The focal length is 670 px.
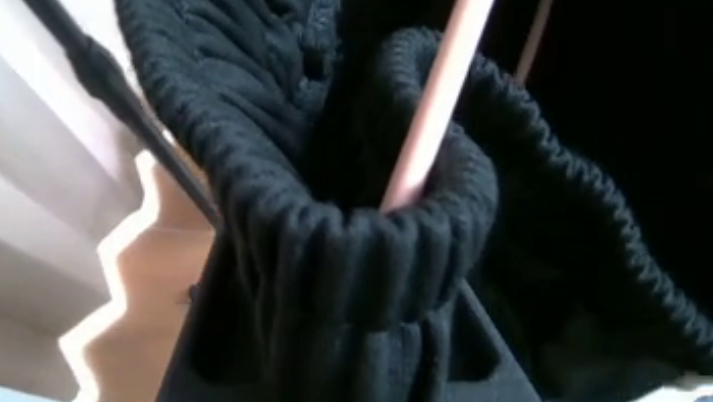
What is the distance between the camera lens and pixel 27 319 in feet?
3.144

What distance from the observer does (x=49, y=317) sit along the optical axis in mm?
1005

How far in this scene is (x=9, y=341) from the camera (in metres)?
0.932

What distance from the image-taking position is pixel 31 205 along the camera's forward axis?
888 millimetres

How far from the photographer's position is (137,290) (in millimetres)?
1195

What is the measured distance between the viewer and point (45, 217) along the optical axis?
92.2cm
